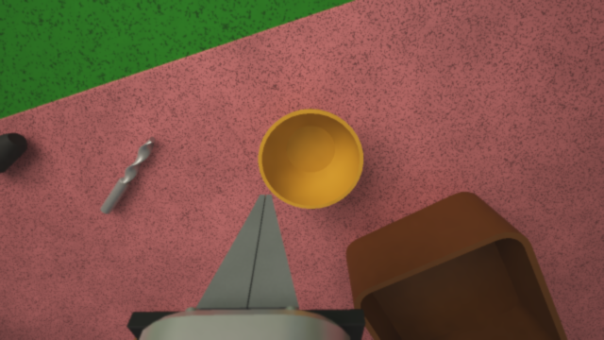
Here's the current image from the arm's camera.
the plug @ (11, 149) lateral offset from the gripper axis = 24.0 cm to the left.
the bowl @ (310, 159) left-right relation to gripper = Right.
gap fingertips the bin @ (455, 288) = 26.8 cm.
